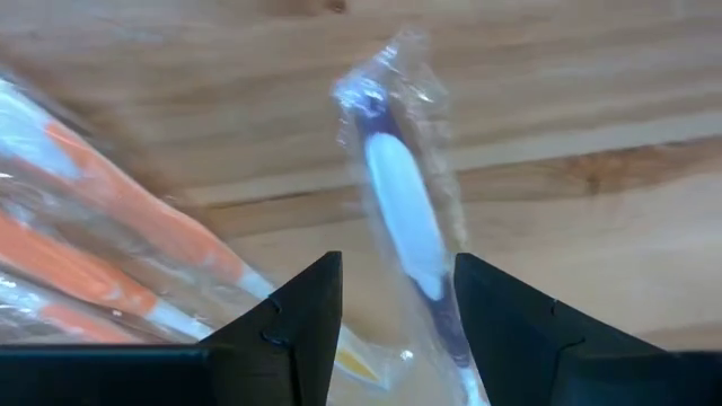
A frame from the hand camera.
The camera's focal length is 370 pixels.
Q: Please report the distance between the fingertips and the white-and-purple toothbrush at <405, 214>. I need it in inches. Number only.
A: 0.7
